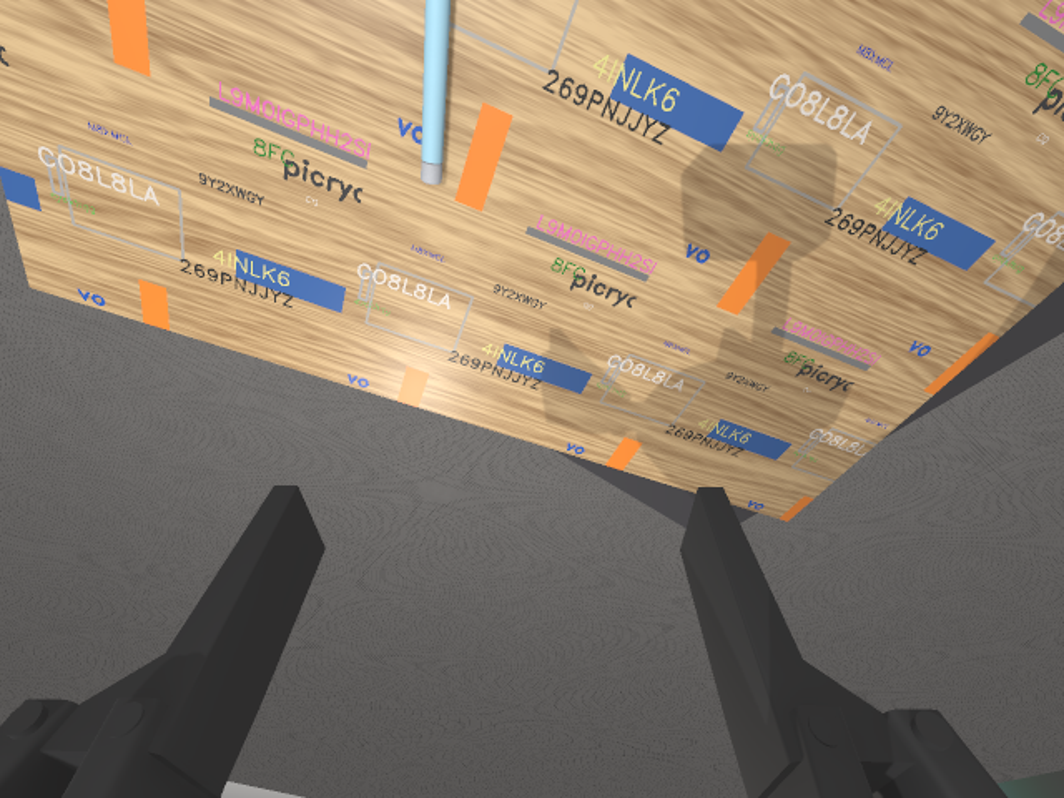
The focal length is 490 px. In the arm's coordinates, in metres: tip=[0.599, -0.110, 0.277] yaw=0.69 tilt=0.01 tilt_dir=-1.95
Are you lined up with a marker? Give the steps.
Marker: pixel (434, 88)
Going straight down, the gripper lands at: (528, 221)
Offset right in the image ≈ -0.045 m
Offset up in the image ≈ 0.070 m
Image right, in the arm's axes = (cos(yaw), sin(yaw)) = (cos(0.69), sin(0.69)) = (0.771, 0.637)
Image up, in the arm's axes = (-sin(yaw), cos(yaw)) = (-0.637, 0.771)
Move = offset right × image right + offset up × image up = -0.045 × (0.771, 0.637) + 0.070 × (-0.637, 0.771) = (-0.079, 0.025) m
New position = tip + move = (0.599, -0.110) + (-0.079, 0.025) = (0.520, -0.085) m
Distance to move = √((-0.079)² + 0.025²) = 0.083 m
Lined up (within 0.02 m)? 0.083 ≥ 0.02, so no
